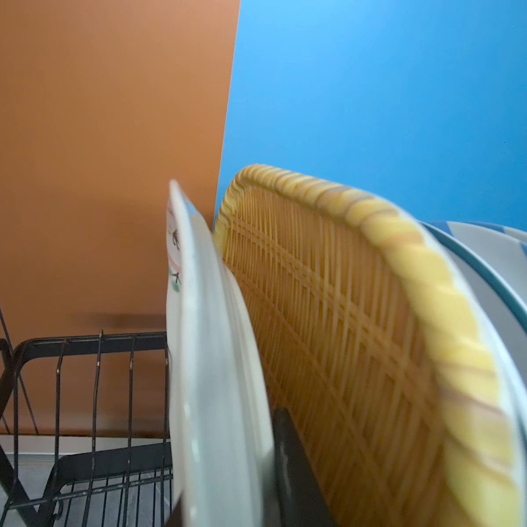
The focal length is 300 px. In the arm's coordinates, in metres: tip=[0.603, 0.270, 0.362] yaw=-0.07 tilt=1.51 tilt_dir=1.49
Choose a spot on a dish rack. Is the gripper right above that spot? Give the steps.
Dish rack: pixel (118, 471)
Spot straight below the gripper: (253, 426)
Gap right in the picture ~ -0.109 m
Gap up in the picture ~ 0.123 m (as if seen from straight overhead; perspective puts the point's pixel below the landing spot)
Picture right, in the arm's axes = (cos(yaw), sin(yaw)) = (cos(-0.07), sin(-0.07)) = (0.998, -0.070)
Picture up, in the arm's axes = (-sin(yaw), cos(yaw)) = (0.070, 0.998)
Move = gap right * picture right + gap up * picture up = -0.109 * (0.998, -0.070) + 0.123 * (0.070, 0.998) = (-0.100, 0.130) m
Target = tip + move = (0.603, 0.270) + (-0.100, 0.130) = (0.503, 0.400) m
Distance to move = sqrt((-0.100)**2 + 0.130**2) = 0.164 m
Lined up (within 0.02 m)? 0.164 >= 0.02, so no
